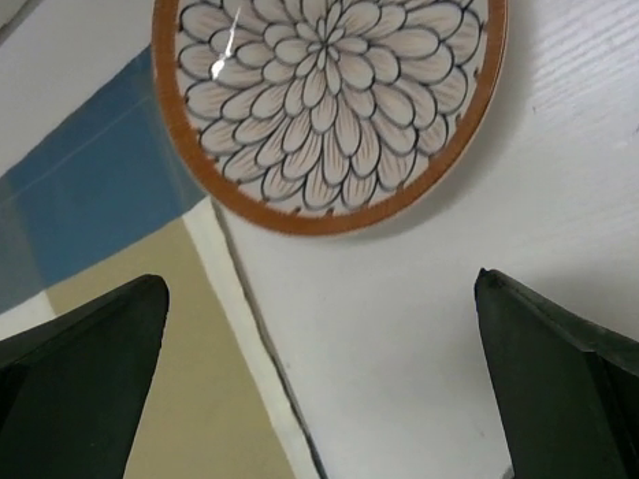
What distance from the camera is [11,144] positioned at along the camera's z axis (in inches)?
18.10

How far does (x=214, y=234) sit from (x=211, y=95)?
0.09 metres

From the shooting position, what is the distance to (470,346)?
0.28 meters

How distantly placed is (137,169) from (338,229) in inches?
7.08

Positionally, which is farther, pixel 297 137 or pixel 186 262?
pixel 186 262

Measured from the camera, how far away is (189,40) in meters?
0.32

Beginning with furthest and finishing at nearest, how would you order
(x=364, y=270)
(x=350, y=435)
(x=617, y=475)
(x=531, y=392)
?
(x=350, y=435) > (x=364, y=270) > (x=531, y=392) > (x=617, y=475)

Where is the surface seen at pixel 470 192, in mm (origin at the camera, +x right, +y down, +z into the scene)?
(75, -24, 267)

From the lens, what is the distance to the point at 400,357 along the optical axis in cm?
30.2

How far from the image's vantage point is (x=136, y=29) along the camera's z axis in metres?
0.36

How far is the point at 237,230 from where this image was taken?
0.35 meters

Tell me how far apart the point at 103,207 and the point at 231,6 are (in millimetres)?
183

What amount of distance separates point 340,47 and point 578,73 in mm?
122

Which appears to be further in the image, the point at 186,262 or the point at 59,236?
the point at 59,236

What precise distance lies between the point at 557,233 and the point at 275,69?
7.03 inches

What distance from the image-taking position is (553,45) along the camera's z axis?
0.24 metres

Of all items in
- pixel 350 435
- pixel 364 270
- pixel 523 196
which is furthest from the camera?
pixel 350 435

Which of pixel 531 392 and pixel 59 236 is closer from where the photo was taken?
pixel 531 392

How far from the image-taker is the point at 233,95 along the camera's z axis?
0.32 m

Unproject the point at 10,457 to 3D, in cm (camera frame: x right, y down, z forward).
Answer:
(-4.6, 3.2, 8.2)

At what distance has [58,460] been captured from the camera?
9.6cm

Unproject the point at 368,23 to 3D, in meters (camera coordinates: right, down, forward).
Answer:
(0.026, -0.113, 0.278)

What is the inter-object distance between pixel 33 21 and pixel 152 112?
15.3cm
